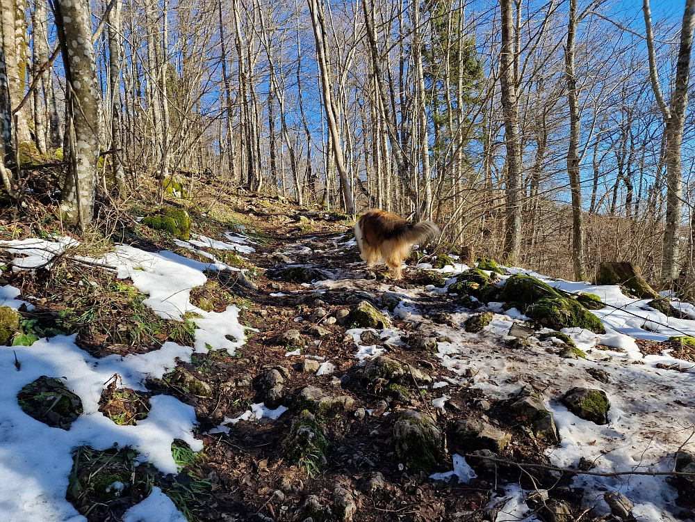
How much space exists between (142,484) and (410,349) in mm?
2644

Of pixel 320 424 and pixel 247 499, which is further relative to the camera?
pixel 320 424

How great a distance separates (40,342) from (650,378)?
5.12m

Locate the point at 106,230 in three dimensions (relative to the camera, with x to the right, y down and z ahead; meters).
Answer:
(-2.97, -0.38, 4.12)

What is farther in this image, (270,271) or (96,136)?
(270,271)

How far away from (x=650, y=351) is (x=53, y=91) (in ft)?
46.9

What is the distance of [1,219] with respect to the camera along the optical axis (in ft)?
12.5

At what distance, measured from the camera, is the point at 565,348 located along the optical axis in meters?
3.55

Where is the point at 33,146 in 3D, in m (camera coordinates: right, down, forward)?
(-7.37, -2.69, 7.85)

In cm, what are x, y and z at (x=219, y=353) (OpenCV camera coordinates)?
(-130, 94, 339)

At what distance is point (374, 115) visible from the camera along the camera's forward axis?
49.2 ft

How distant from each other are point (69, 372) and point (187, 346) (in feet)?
3.23

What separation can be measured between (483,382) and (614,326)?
2.21 m

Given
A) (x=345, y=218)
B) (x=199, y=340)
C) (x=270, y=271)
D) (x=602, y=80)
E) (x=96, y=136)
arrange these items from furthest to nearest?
1. (x=345, y=218)
2. (x=602, y=80)
3. (x=270, y=271)
4. (x=96, y=136)
5. (x=199, y=340)

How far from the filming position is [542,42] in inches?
312

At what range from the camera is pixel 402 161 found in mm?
8352

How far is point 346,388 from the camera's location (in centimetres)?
313

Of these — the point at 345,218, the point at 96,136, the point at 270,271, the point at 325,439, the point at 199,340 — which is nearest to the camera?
the point at 325,439

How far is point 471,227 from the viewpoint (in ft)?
28.1

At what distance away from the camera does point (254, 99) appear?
48.5ft

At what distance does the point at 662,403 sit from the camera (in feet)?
8.81

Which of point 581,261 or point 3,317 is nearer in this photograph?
point 3,317

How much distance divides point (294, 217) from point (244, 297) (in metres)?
9.04
